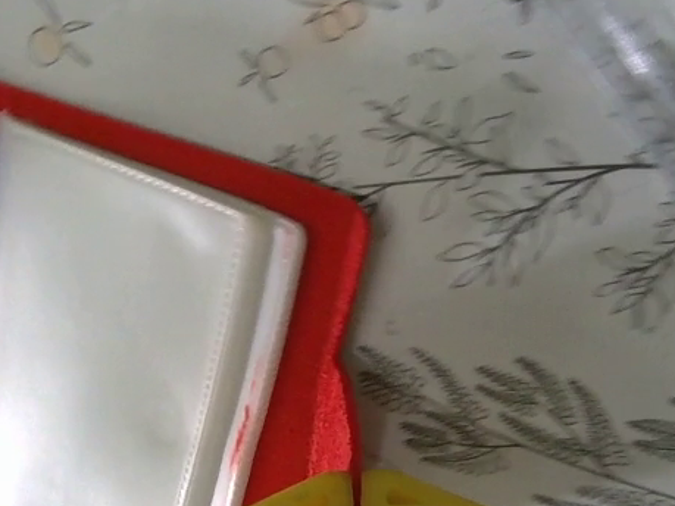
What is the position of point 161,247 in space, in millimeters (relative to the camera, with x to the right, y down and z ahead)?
(-35, -1, 114)

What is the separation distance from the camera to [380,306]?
0.350 feet

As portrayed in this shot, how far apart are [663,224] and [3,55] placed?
135 millimetres

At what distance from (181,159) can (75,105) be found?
0.089 ft

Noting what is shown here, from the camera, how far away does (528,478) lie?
0.334ft

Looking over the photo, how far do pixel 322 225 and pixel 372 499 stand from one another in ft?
0.16

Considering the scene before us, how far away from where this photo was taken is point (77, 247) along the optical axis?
120 mm

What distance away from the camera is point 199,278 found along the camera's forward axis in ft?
0.37

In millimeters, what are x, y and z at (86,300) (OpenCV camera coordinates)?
(-53, 10, 121)

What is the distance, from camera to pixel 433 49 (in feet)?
0.32

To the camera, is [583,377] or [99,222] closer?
[583,377]

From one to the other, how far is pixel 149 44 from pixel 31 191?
0.04 meters

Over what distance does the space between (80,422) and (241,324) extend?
0.158 feet

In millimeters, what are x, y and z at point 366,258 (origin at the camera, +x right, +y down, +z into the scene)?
(5, 1, 106)

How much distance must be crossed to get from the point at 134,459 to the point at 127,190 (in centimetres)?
5.8

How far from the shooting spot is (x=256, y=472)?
118mm

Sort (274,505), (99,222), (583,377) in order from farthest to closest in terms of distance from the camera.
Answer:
(99,222) > (583,377) > (274,505)

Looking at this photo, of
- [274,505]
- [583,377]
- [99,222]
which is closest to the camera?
[274,505]

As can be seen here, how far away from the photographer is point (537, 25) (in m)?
0.09

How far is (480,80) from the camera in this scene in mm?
96

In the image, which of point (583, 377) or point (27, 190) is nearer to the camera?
point (583, 377)

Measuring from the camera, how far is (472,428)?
10.4 cm

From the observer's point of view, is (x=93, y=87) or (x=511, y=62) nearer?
(x=511, y=62)
